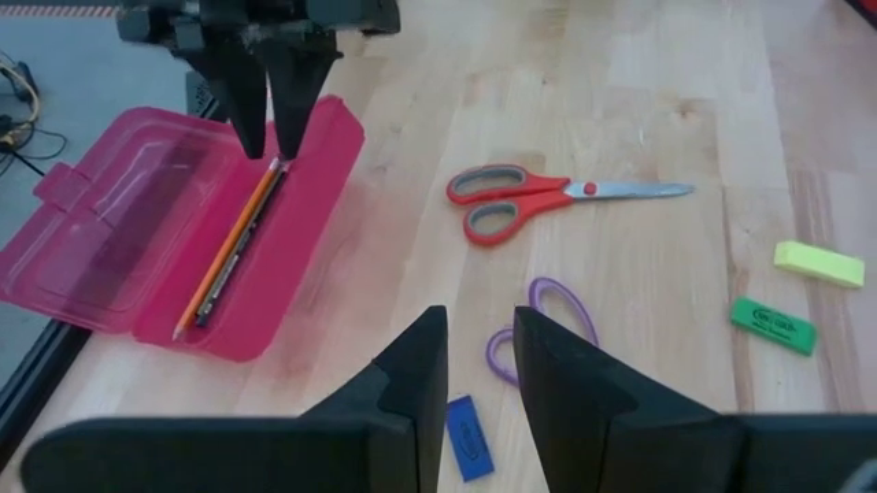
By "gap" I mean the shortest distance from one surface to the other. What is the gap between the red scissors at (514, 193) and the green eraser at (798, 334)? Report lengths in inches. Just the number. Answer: 4
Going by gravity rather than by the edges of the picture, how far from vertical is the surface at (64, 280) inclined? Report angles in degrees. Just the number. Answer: 68
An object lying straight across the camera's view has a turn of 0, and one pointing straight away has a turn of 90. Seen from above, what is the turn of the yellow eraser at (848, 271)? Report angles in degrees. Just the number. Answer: 27
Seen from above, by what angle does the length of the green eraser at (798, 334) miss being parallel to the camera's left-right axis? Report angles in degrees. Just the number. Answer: 32
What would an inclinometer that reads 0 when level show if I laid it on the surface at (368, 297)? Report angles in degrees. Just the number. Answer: 0
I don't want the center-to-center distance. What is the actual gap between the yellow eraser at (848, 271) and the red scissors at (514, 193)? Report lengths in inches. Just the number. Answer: 3
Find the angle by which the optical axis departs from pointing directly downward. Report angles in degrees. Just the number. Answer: 32
